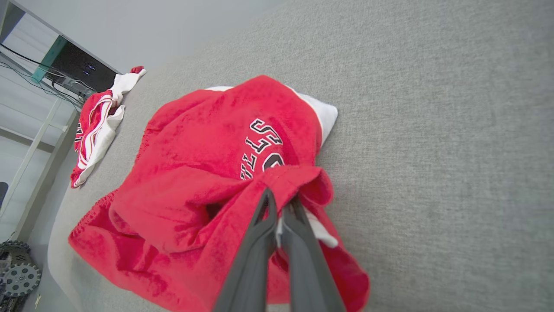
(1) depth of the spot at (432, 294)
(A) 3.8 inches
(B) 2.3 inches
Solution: (A)
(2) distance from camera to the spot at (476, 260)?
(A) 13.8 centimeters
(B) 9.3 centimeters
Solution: (B)
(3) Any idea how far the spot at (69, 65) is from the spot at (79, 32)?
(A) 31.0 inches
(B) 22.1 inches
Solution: (A)
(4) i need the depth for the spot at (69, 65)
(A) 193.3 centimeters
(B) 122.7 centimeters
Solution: (B)
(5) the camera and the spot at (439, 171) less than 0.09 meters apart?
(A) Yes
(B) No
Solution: (B)
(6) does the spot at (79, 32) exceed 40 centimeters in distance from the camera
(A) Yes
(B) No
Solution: (A)
